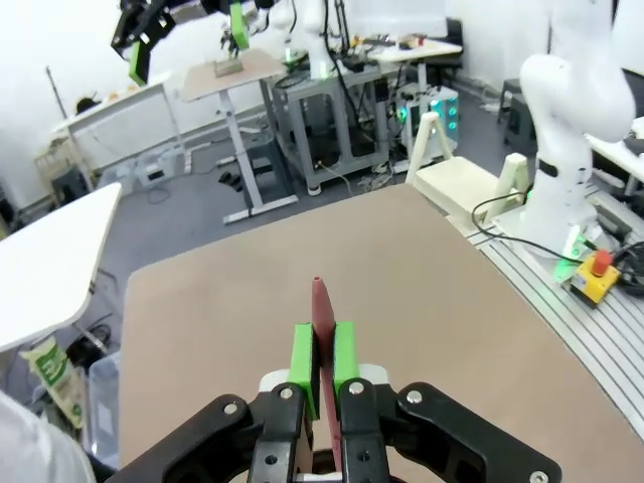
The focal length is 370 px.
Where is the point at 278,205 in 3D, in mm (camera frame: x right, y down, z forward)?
(-320, -286, 2458)

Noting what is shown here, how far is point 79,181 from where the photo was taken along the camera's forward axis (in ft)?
10.182

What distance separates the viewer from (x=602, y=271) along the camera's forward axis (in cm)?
54.1

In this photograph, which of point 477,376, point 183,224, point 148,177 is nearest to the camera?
point 477,376

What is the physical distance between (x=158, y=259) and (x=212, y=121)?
1971 mm

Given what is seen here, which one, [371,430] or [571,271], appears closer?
[371,430]

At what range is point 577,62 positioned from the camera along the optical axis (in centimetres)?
42.2

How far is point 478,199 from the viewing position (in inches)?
39.30

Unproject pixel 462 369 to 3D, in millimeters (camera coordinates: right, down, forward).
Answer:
(169, 151, 414)

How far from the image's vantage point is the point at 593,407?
327 mm

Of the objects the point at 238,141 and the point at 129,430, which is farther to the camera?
the point at 238,141

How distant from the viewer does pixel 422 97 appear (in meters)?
2.273

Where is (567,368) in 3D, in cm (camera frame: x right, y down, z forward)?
(30.8, 15.4, 37.6)

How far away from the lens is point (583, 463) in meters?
0.280

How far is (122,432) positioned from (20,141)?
4.055 metres

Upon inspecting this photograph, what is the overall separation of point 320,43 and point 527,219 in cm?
174.0

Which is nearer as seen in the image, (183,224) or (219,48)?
(183,224)

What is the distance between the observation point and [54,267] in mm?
736

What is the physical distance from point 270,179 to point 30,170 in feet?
9.328

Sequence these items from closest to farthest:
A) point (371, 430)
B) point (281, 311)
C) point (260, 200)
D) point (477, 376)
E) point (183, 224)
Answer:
point (371, 430)
point (477, 376)
point (281, 311)
point (260, 200)
point (183, 224)

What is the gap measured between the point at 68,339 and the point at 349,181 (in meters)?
2.153

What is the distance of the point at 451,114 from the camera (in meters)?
2.602

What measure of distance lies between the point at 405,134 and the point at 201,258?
2241 mm
